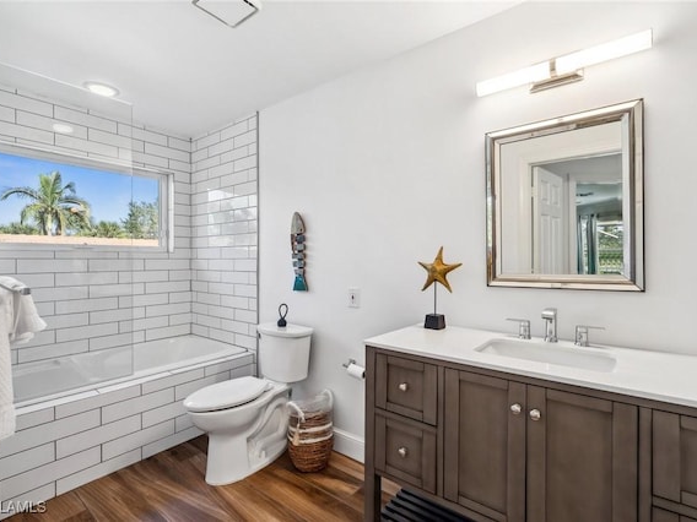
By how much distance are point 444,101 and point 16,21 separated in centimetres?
210

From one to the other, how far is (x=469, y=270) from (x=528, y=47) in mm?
1046

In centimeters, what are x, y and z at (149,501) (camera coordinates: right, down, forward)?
(-99, 120, 189)

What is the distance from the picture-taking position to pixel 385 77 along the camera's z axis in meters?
2.15

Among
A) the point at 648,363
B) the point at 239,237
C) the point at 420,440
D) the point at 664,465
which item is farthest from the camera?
the point at 239,237

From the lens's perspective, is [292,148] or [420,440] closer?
[420,440]

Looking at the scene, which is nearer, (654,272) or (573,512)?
(573,512)

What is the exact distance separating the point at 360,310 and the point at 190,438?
1.46m

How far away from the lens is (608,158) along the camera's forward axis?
149 cm

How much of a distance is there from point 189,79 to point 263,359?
1840mm

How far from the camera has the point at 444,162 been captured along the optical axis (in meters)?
1.92

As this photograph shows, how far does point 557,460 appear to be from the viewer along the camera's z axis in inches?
45.6

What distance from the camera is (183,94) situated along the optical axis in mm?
2592

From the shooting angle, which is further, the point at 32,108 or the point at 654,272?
the point at 32,108

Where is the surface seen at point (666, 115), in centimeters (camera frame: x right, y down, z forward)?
(118, -54, 138)

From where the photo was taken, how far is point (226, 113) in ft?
9.60

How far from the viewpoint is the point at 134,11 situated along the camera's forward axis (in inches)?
68.4

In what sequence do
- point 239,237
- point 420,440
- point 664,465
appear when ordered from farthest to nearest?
1. point 239,237
2. point 420,440
3. point 664,465

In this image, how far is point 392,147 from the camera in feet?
6.96

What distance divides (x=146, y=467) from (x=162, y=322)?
136 centimetres

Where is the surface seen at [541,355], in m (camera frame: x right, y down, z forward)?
(0.79, 0.39, 1.53)

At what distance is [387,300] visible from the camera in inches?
84.3

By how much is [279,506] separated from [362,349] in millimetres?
891
